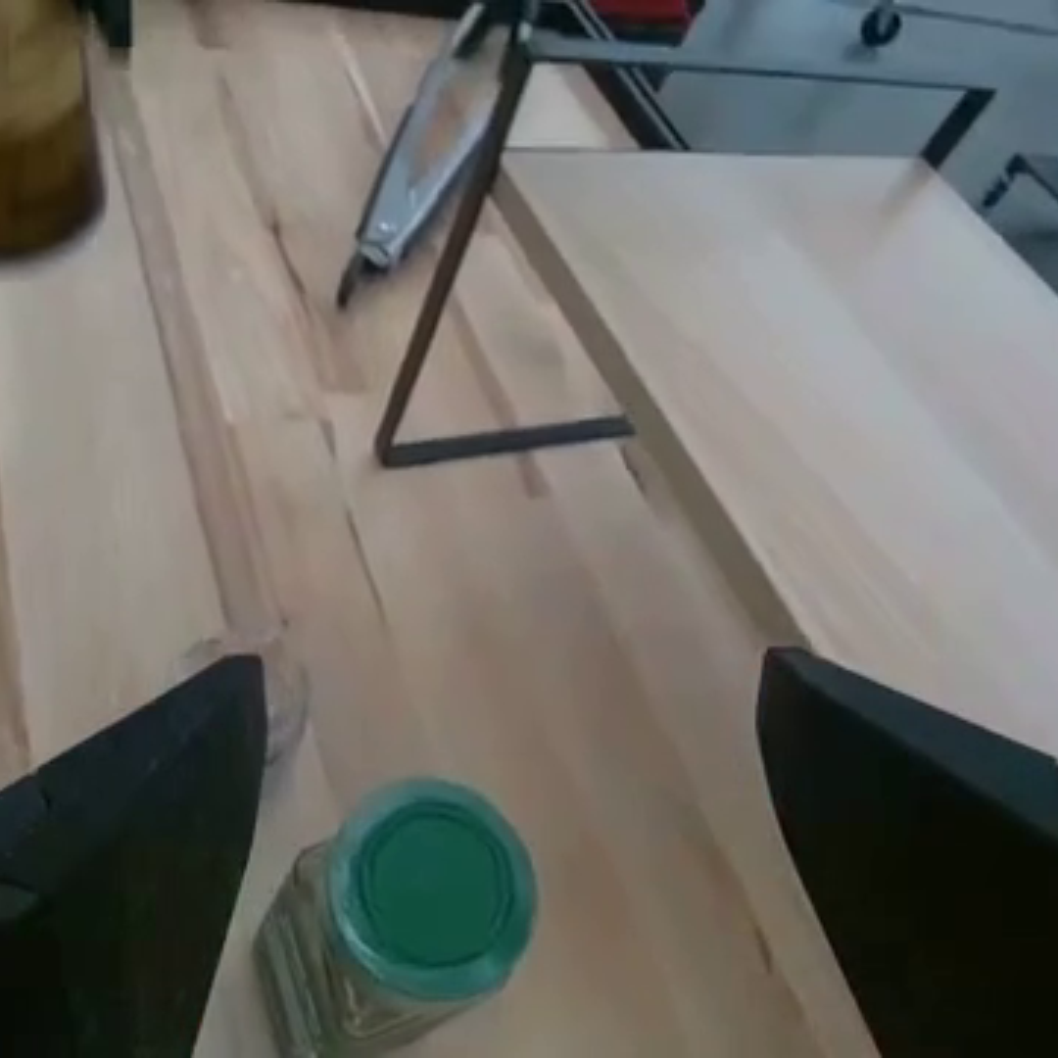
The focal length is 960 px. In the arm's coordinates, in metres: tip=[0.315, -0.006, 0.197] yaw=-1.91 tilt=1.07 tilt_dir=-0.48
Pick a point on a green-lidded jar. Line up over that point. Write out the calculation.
Green-lidded jar: pixel (401, 915)
Where the gripper would land: (354, 949)
Offset right in the picture ≈ 0.009 m
Offset up in the picture ≈ 0.006 m
Picture right, in the arm's axes = (cos(yaw), sin(yaw)) = (cos(-1.91), sin(-1.91)) = (-0.333, -0.943)
Picture up, in the arm's axes = (-sin(yaw), cos(yaw)) = (0.943, -0.333)
Move = offset right × picture right + offset up × picture up = 0.009 × (-0.333, -0.943) + 0.006 × (0.943, -0.333) = (0.003, -0.010) m
Goal = tip + move = (0.315, -0.006) + (0.003, -0.010) = (0.318, -0.016) m
Distance to move = √(0.003² + (-0.010)²) = 0.010 m
Lined up to begin with (within 0.02 m)? 0.010 < 0.02, so yes
